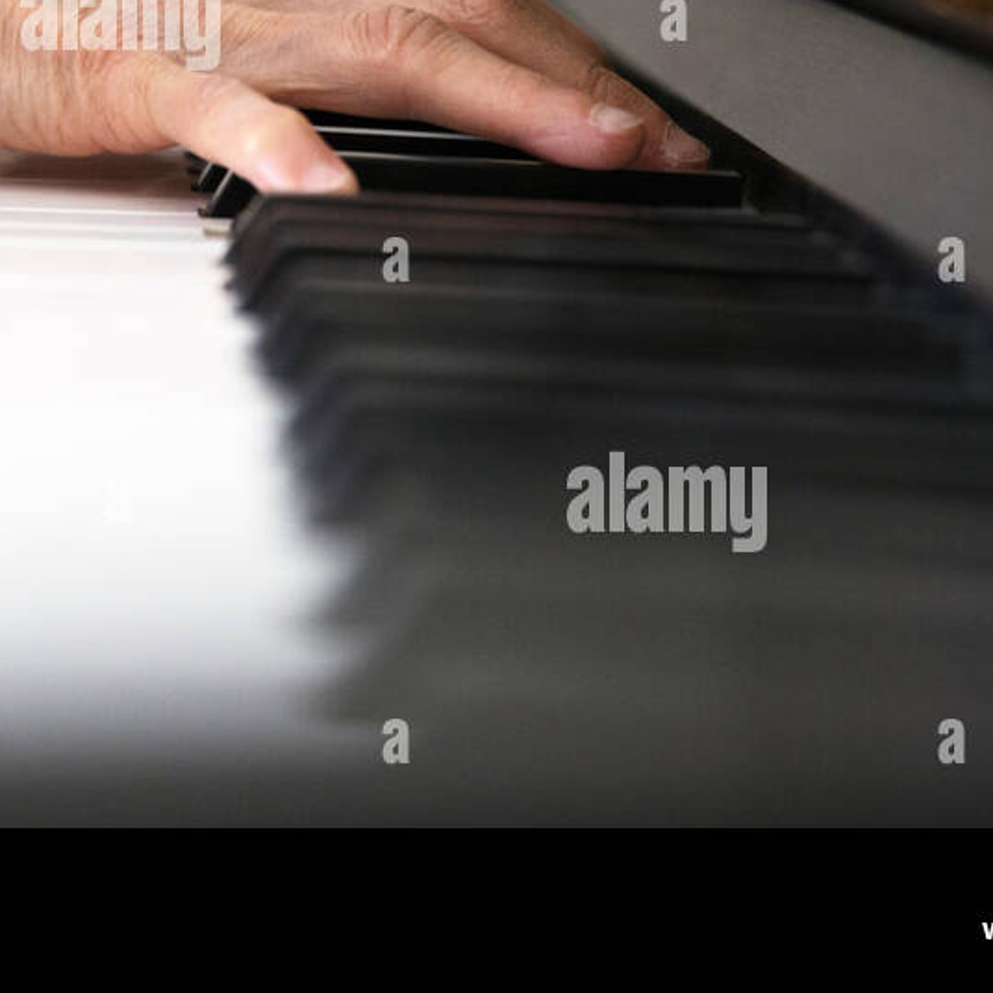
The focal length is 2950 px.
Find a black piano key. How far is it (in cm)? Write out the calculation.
Position in the image: (608, 328)
Edge pixels: (267, 314), (984, 343)
Apparent size = √((984 - 267)² + (343 - 314)²) = 718 px
Actual size ≈ 9.2 cm
Distance from the camera = focal length · actual size / apparent size = 2950 · 9.2 / 718 = 37.8 cm
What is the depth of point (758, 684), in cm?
31.7
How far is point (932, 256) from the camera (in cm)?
38.4
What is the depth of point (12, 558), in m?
0.335
